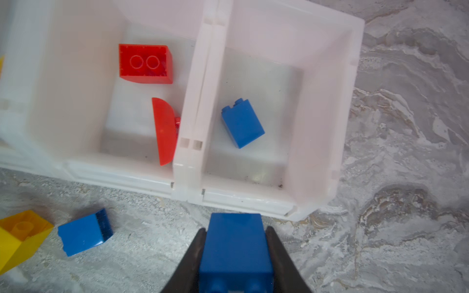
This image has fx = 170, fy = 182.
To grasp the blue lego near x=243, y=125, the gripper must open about 0.033 meters.
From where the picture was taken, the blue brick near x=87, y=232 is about 0.173 meters away.
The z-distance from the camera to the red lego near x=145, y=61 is 0.173 meters.
